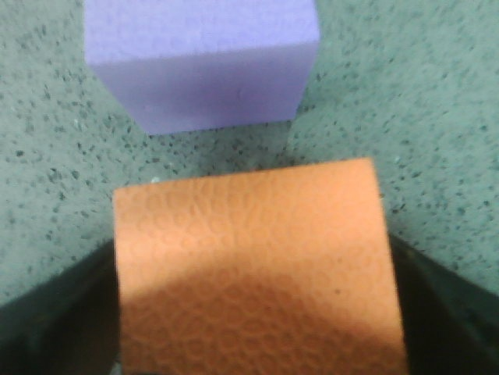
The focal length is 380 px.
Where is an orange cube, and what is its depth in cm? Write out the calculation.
Pixel: (249, 266)
Opposite edges: (119, 281), (392, 266)
Span in pixels = sqrt((392 - 119)**2 + (281 - 266)**2) = 273 px
Physical span ~ 5.7 cm
Depth = focal length * physical span / span in pixels = 380 * 5.7 / 273 = 7.9 cm
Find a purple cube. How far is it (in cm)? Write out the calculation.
Pixel: (203, 62)
Opposite edges: (90, 67), (312, 67)
Span in pixels = 312 - 90 = 222 px
Physical span ~ 6.1 cm
Depth = focal length * physical span / span in pixels = 380 * 6.1 / 222 = 10.4 cm
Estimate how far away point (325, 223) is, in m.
0.08
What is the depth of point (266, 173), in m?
0.09
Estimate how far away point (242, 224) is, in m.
0.08
